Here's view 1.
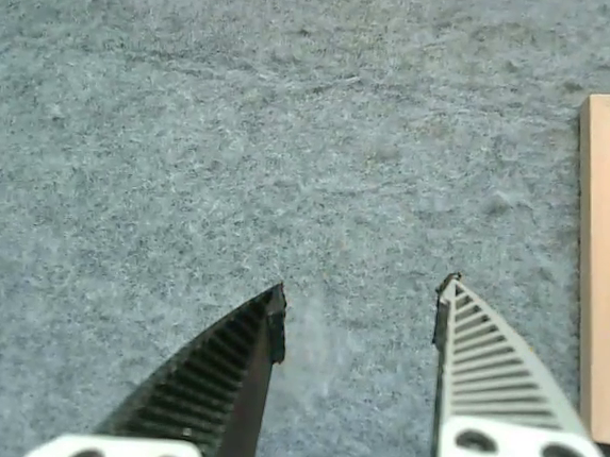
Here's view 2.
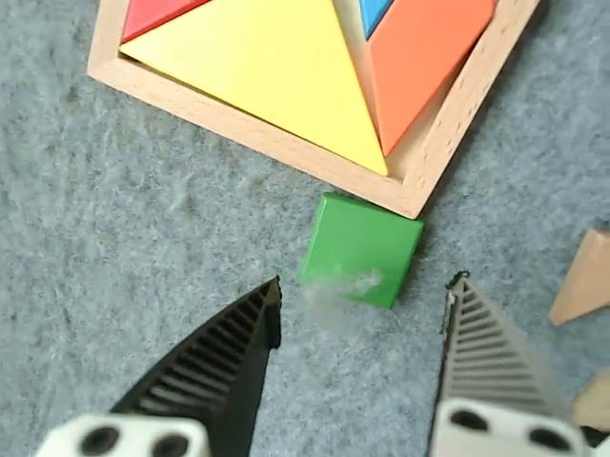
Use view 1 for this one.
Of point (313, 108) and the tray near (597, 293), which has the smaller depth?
I'd say the tray near (597, 293).
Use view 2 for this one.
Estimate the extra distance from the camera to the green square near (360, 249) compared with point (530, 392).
66 mm.
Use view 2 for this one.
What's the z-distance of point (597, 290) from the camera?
I'd estimate 139 mm.
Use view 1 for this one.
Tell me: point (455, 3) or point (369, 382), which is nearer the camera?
Point (369, 382) is closest.
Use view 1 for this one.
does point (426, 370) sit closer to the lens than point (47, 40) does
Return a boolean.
True
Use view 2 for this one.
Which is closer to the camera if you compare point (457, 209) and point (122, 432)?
Point (122, 432) sits closer.
